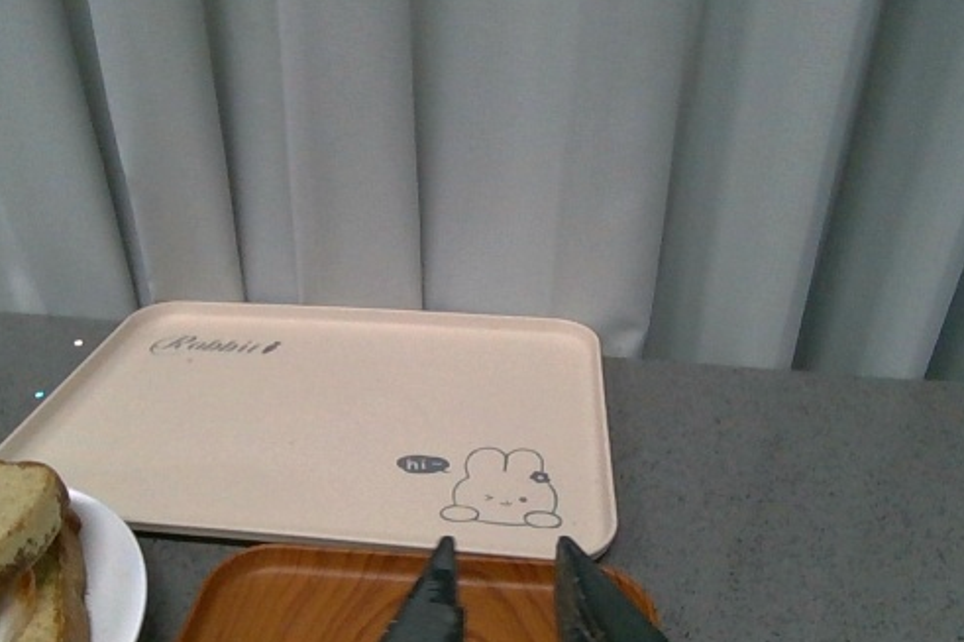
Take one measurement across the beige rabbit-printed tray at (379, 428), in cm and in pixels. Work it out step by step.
Physical size ≈ 37.6 cm
Edge pixels: (39, 405), (607, 442)
Apparent size = √((607 − 39)² + (442 − 405)²) = 569 px
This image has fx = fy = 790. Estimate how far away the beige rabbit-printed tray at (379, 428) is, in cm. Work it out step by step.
Distance = focal length × physical size / apparent size = 790 × 37.6 / 569 = 52.2 cm
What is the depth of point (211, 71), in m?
0.552
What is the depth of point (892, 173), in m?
0.529
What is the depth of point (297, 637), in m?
0.368
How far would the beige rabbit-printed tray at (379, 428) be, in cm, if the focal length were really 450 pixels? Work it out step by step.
Distance = focal length × physical size / apparent size = 450 × 37.6 / 569 = 29.7 cm
